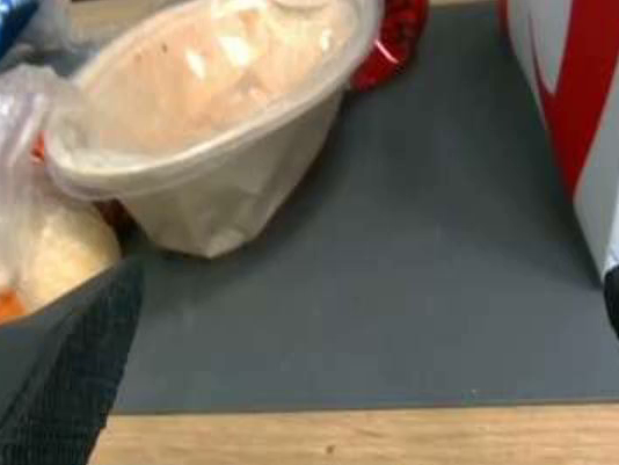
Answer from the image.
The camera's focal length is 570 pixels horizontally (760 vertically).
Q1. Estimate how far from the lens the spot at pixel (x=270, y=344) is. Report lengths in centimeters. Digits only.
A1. 24.6

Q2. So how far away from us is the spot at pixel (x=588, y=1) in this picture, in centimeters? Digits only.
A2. 23.7

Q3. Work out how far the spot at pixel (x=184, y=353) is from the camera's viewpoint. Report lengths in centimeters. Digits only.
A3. 25.1

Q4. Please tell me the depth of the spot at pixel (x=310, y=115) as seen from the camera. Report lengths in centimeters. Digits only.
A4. 27.6

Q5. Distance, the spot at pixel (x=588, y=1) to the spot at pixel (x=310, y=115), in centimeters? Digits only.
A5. 12.9

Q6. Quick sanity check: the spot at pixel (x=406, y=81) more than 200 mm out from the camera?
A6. yes

